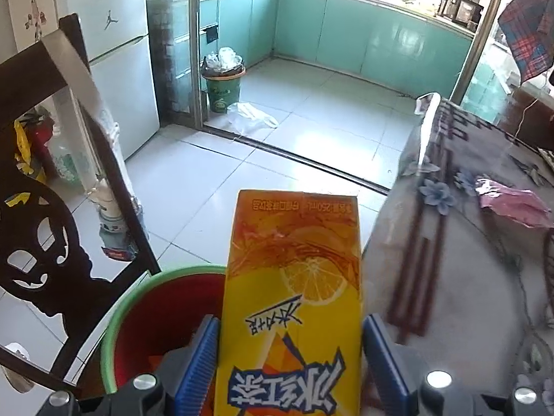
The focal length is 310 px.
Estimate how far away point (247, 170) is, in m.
1.492
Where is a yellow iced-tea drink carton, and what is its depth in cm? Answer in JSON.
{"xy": [291, 329], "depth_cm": 11.5}
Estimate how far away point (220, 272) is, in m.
0.377
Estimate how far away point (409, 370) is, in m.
0.082
